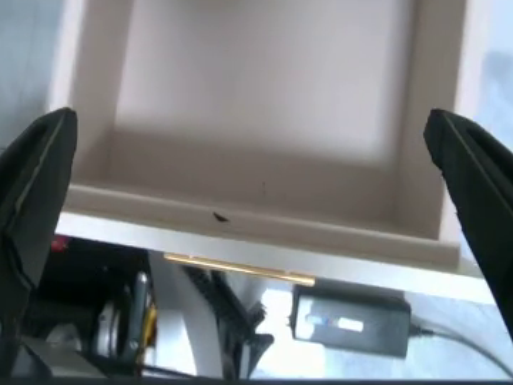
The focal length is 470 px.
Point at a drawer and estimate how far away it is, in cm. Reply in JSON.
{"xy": [274, 24], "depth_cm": 53.5}
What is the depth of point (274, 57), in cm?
53.5
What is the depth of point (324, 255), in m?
0.34
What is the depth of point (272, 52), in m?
0.54
